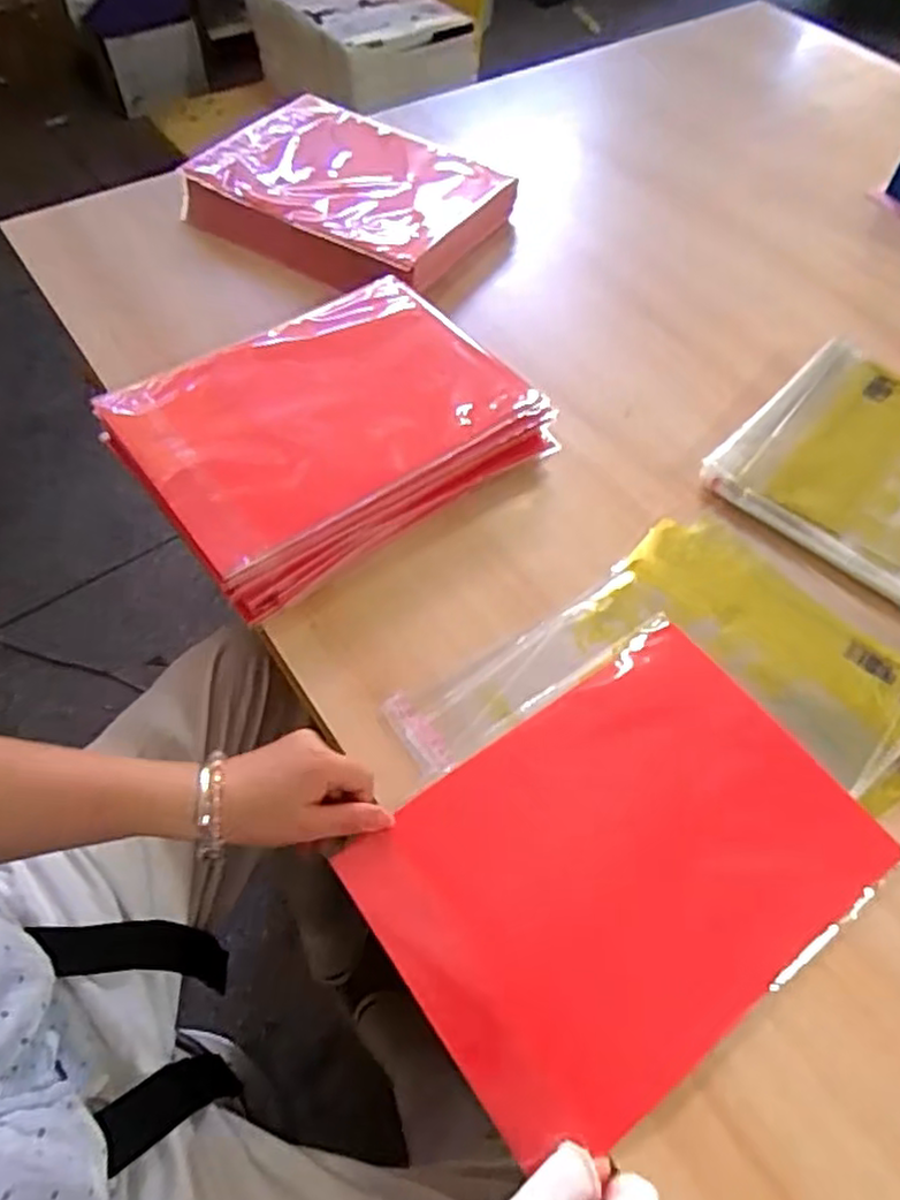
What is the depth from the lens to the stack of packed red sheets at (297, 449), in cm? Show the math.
Edge pixels: (170, 520), (476, 343)
True size parallel to the image plane ≈ 29.4 cm
Size in pixels = √((476 - 170)² + (520 - 343)²) = 354 px
Focal length ≈ 770 px
Distance = focal length · true size / size in pixels = 770 · 29.4 / 354 = 63.9 cm
